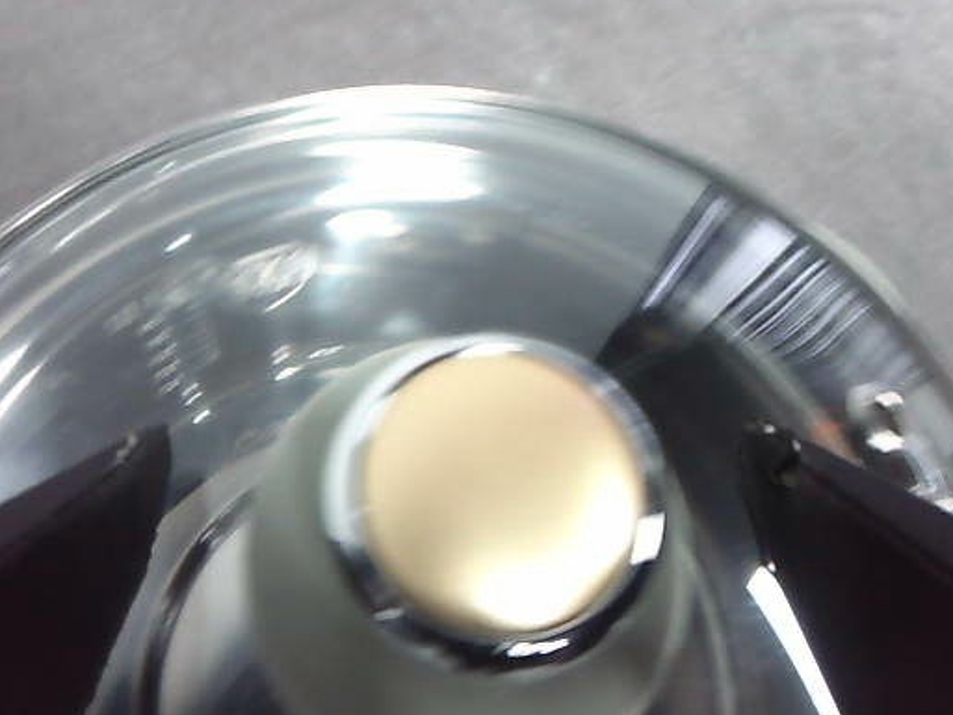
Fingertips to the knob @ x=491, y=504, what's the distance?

roughly 0.7 inches

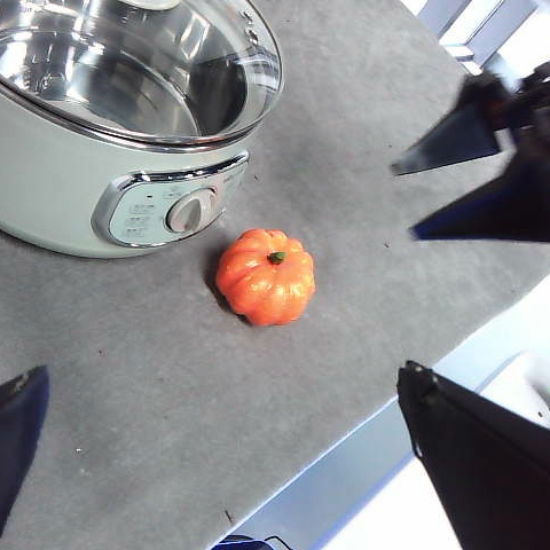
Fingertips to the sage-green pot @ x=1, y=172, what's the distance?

roughly 10.2 inches

